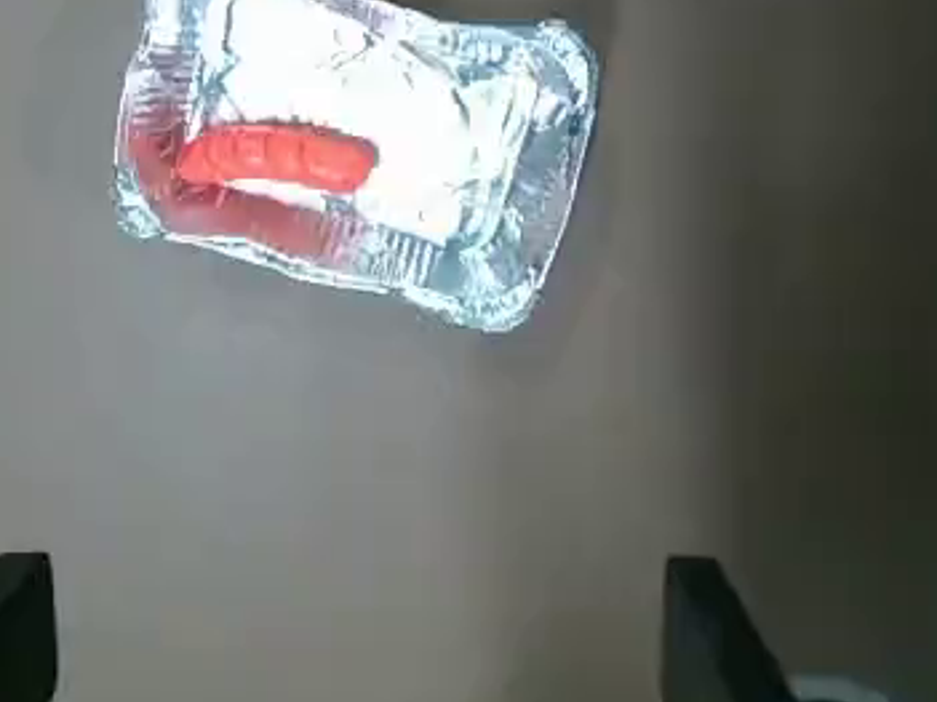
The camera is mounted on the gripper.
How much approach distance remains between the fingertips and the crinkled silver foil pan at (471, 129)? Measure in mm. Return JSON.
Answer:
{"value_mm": 378}
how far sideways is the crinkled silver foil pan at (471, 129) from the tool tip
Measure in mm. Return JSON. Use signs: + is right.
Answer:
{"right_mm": 27}
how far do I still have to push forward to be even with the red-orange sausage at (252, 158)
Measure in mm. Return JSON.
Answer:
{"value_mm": 386}
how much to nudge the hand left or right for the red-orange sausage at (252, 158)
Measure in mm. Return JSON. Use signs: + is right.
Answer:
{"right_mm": -85}
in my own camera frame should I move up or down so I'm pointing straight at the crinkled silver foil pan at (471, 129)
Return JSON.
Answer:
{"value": "up"}
